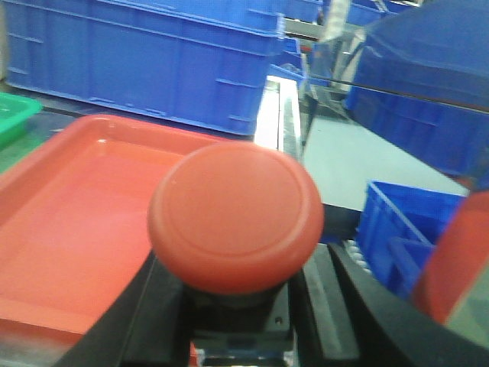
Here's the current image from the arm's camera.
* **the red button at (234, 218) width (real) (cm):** 3.7
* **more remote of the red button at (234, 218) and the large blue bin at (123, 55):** large blue bin
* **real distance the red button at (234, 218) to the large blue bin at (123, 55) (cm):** 55.1
